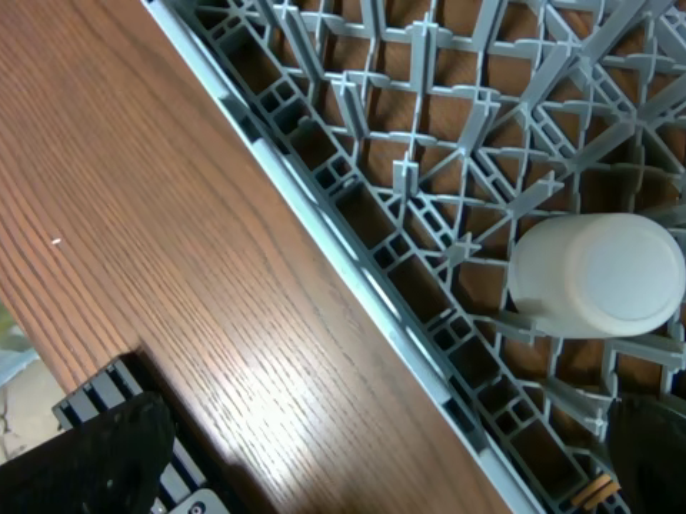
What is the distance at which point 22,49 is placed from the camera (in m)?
0.378

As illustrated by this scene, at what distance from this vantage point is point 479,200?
11.89 inches

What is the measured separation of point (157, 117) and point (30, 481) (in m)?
0.335

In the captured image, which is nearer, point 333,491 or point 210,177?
point 333,491

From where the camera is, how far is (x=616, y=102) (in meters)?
0.294

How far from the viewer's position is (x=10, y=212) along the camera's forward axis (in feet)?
1.211

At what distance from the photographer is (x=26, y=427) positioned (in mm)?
1267

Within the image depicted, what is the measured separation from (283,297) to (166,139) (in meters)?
0.148

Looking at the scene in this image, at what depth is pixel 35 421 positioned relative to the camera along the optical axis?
49.80 inches

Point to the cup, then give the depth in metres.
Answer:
(596, 274), 0.202 metres

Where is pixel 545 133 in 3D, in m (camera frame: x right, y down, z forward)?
(0.136, -0.083, 0.301)

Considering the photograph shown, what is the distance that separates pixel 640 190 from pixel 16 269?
0.450m

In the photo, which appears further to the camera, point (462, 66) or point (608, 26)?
point (462, 66)

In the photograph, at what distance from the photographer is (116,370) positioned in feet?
1.082

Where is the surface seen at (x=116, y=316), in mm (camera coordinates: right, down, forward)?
(-163, 43, 351)

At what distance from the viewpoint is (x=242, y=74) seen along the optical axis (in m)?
0.342

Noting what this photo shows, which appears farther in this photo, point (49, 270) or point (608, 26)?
point (49, 270)

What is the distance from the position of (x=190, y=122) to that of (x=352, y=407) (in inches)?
9.38
